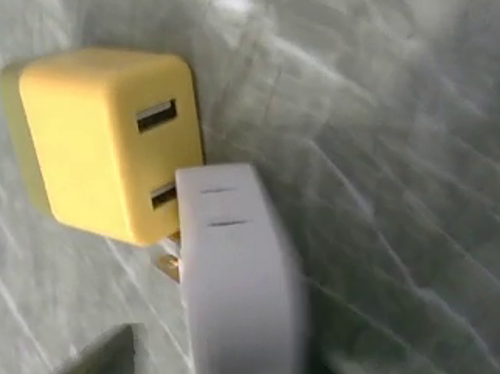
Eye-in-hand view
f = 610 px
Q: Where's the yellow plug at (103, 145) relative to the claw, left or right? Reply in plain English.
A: The side of the gripper that the yellow plug at (103, 145) is on is the left.
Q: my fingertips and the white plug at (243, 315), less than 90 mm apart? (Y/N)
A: Y.
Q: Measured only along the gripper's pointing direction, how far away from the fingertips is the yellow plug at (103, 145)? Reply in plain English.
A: Depth-wise, along the approach, the yellow plug at (103, 145) lies in front of the fingers by 0.020 m.
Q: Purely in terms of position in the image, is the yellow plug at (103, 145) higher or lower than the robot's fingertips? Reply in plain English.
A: In the image, the yellow plug at (103, 145) appears higher than the robot's fingertips.
